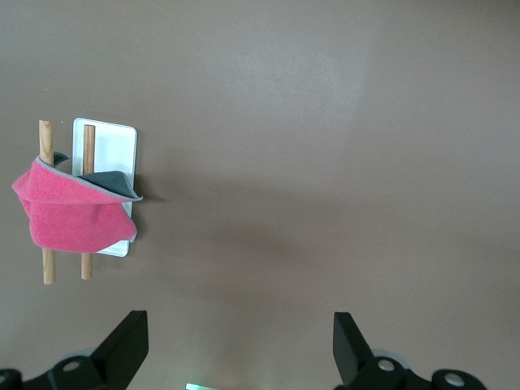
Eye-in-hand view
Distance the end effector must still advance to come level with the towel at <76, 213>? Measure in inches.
11.4
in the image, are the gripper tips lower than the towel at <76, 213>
yes
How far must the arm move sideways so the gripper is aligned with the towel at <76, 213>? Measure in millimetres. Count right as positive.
-259
